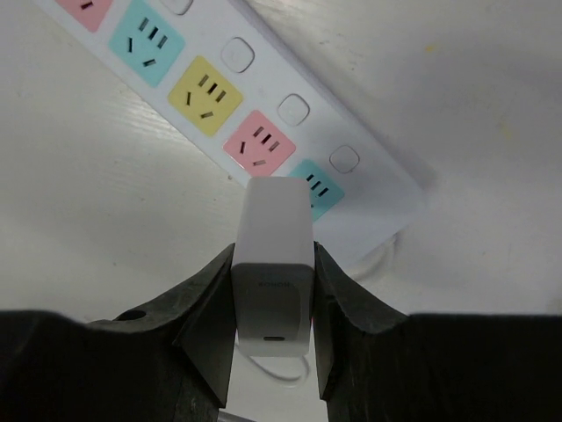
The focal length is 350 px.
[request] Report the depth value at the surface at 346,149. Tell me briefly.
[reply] About 8.0 inches from the camera.
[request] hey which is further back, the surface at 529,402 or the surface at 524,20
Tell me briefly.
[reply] Looks like the surface at 524,20.
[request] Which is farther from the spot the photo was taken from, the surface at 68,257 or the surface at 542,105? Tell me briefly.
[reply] the surface at 68,257
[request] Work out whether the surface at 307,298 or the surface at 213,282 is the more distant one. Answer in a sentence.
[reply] The surface at 307,298 is the more distant one.
